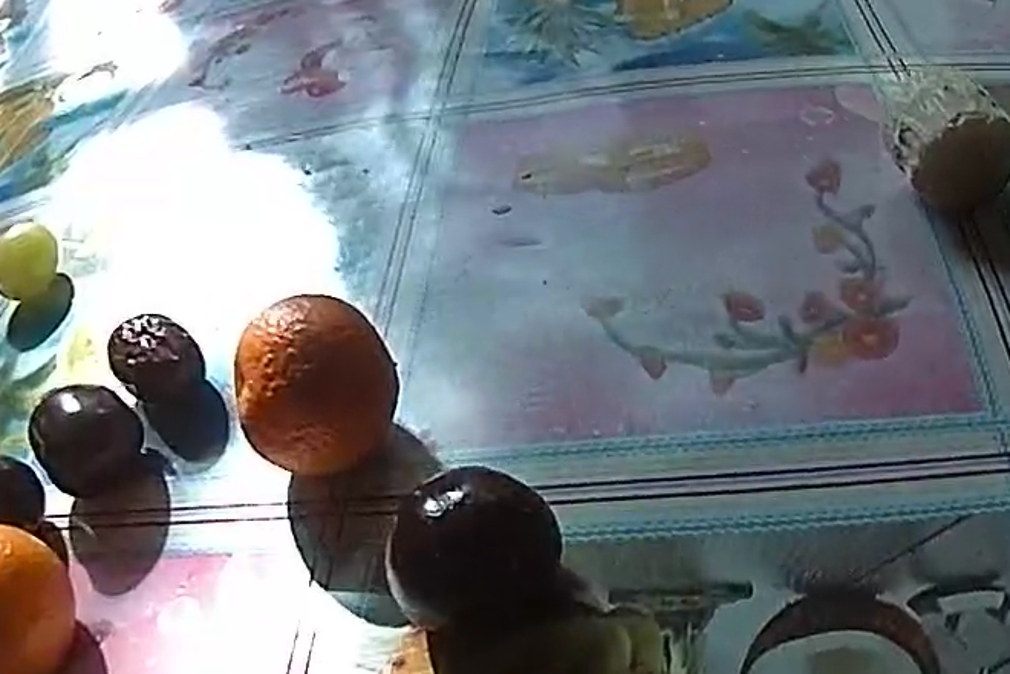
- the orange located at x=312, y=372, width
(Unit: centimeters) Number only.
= 3.2
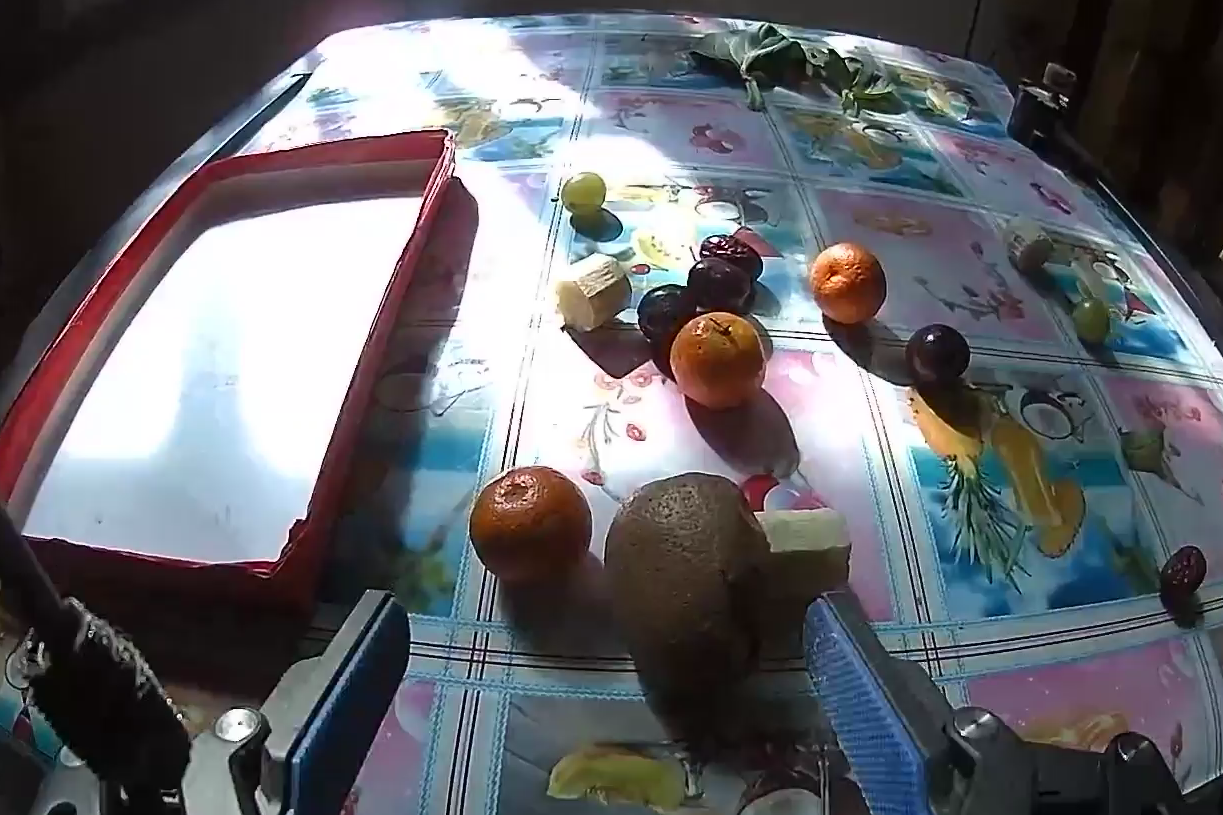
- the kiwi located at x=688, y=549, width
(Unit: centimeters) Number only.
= 3.9
